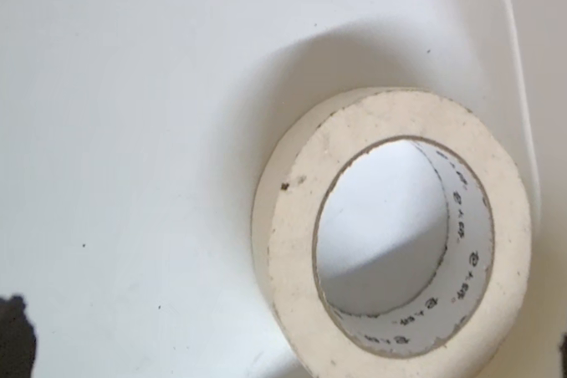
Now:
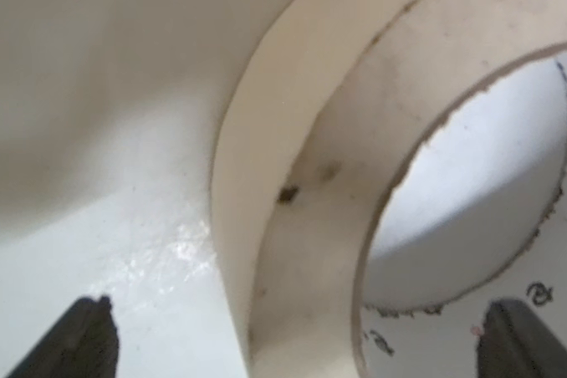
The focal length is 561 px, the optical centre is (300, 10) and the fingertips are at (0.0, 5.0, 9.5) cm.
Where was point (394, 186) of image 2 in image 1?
[330, 191]
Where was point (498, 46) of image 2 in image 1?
[371, 133]
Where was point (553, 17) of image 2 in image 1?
[395, 123]
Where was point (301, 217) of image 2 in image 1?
[290, 197]
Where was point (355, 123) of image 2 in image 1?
[311, 160]
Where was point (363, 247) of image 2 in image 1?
[316, 219]
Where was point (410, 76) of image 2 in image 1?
[334, 142]
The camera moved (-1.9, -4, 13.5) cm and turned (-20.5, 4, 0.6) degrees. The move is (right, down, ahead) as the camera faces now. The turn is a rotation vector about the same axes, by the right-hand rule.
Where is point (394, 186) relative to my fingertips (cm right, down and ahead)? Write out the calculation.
Match in image 1: (330, 191)
Lens distortion: small
With the camera's turn undone = (330, 191) rotated by (20.5, -4, -0.6) degrees = (291, -16)
Parallax in y = -16 - 186 = -202 px
Pixels from centre = -16 - 10 = -26 px
Depth = (focal length * move down - pixels from centre * move ahead) / parallax = (561 * (-4) - (-26) * 13.5) / (-202) = (-2244 - (-351)) / (-202) = -1893 / (-202) = 9.4 cm
Right of the camera: about 1.6 cm
Down from the camera: about 2.7 cm
Offset = (right, down, depth) - fingertips = (1.6, 2.7, 9.4) - (0.0, 5.0, 9.5) = (1.6, -2.3, -0.1) cm
Is that point where the fingertips would close? no
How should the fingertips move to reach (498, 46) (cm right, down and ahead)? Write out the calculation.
Match in image 1: (371, 133)
Lens distortion: small
With the camera's turn undone = (371, 133) rotated by (20.5, -4, -0.6) degrees = (331, -71)
Parallax in x = 331 - 498 = -167 px
Pixels from centre = 331 - 300 = 31 px
Depth = (focal length * move right - pixels from centre * move ahead) / parallax = (561 * (-1.9) - 31 * 13.5) / (-167) = (-1065.9 - 418.5) / (-167) = -1484.4 / (-167) = 8.9 cm
Right of the camera = (x - centre x) * depth / focal length = (498 - 300) * 8.9 / 561 = 3.1 cm
Down from the camera = (y - centre y) * depth / focal length = (46 - 10) * 8.9 / 561 = 0.6 cm
Offset = (right, down, depth) - fingertips = (3.1, 0.6, 8.9) - (0.0, 5.0, 9.5) = (3.1, -4.4, -0.6) cm
Is that point where the fingertips would close? no
